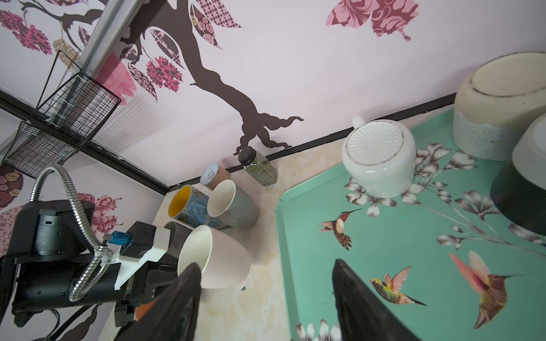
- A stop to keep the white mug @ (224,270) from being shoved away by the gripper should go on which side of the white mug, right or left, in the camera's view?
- Left
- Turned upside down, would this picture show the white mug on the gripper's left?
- No
